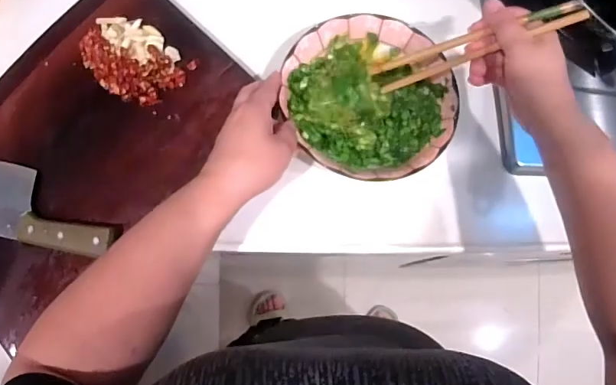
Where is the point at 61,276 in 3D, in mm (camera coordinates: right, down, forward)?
(-246, 81, 417)

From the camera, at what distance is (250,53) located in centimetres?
50.3

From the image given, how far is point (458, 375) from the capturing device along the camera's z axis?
0.223 m

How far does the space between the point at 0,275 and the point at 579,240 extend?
55.0 centimetres

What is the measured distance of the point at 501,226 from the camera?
0.475 m

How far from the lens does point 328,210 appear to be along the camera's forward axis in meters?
0.476

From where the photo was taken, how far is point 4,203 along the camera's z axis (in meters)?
0.429

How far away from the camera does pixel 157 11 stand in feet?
1.591

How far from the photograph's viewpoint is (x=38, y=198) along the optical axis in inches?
17.02

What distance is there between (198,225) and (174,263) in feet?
0.113

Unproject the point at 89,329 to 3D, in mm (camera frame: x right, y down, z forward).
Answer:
(-150, 92, 287)

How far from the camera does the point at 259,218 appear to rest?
1.552 ft

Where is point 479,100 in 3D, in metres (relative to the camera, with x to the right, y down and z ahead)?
(0.189, -0.103, 0.493)

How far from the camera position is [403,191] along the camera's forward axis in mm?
479

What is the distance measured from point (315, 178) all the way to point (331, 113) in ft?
0.282

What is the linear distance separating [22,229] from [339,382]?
0.366 m
